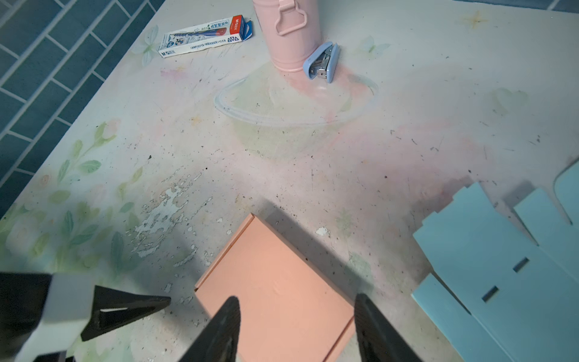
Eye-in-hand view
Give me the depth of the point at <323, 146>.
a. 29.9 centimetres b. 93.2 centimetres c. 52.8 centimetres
a
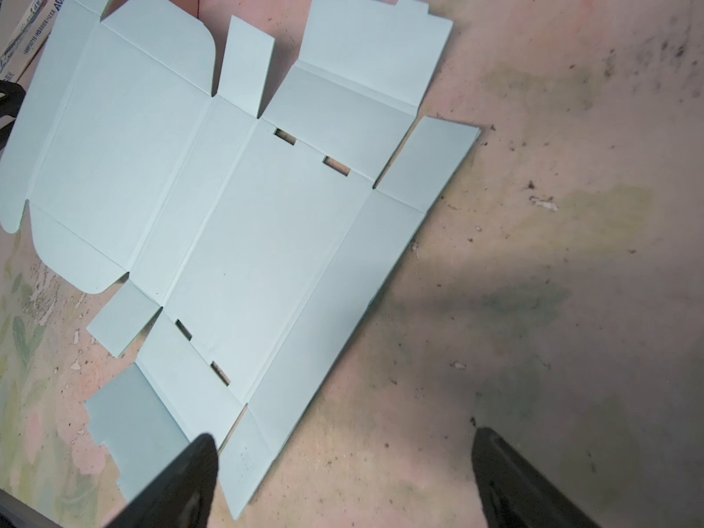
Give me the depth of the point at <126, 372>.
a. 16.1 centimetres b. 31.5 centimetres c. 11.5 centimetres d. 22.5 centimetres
d
